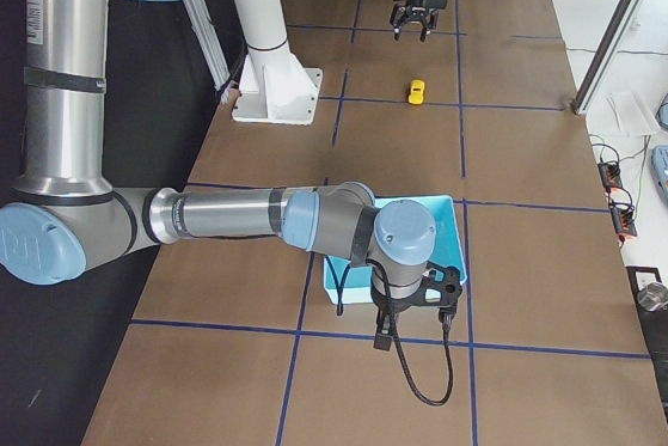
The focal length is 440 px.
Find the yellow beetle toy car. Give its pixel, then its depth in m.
(417, 86), 1.464 m
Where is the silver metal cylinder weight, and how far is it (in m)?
(653, 297), 1.086 m
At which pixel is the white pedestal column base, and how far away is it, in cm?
(274, 84), 137.1 cm
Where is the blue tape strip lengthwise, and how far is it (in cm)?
(458, 31), 170.8 cm
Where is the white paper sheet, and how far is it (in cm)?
(632, 118), 156.3 cm
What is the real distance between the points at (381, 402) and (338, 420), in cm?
9.6
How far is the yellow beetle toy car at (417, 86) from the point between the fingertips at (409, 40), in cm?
14.9
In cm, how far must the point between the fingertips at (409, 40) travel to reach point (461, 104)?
26.8
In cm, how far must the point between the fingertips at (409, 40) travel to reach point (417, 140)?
32.2
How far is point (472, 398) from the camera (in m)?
0.940
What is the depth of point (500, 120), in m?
1.426
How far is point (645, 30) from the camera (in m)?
1.891
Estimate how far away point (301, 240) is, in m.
0.560
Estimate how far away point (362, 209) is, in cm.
55.9
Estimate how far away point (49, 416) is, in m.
0.939
